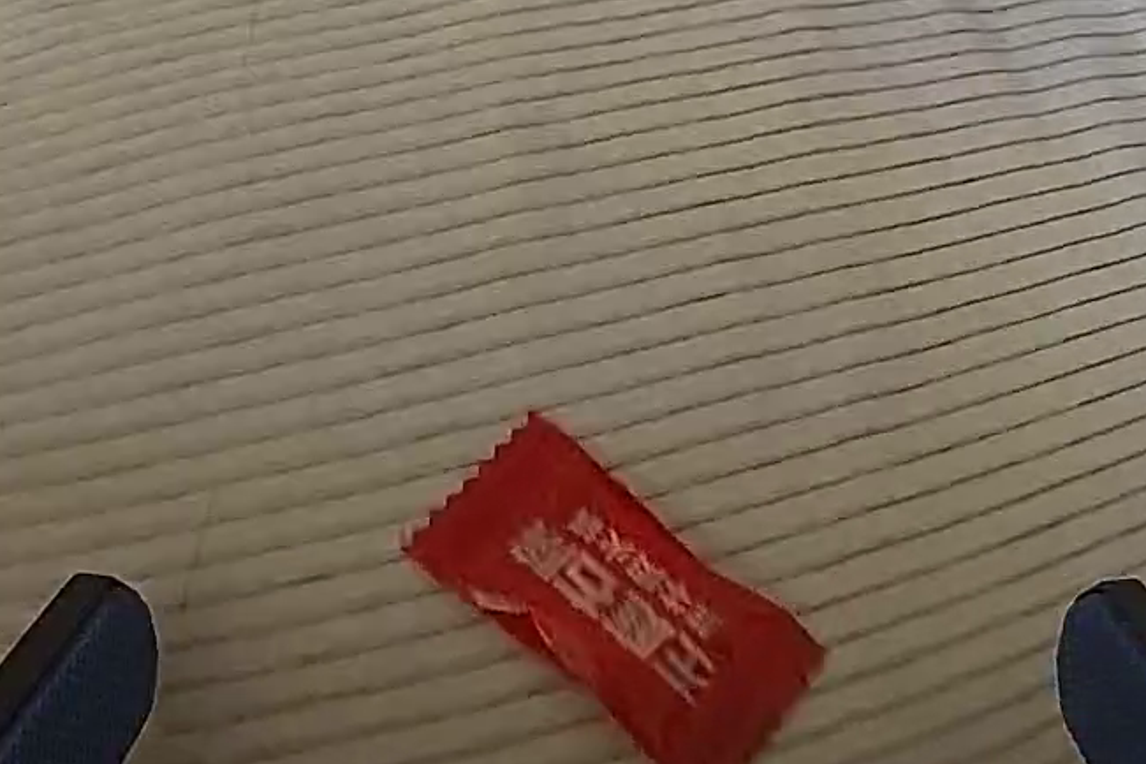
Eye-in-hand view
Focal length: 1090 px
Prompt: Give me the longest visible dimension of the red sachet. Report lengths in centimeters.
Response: 4.6 centimeters

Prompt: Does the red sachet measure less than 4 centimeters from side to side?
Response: yes

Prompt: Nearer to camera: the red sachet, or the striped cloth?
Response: the red sachet

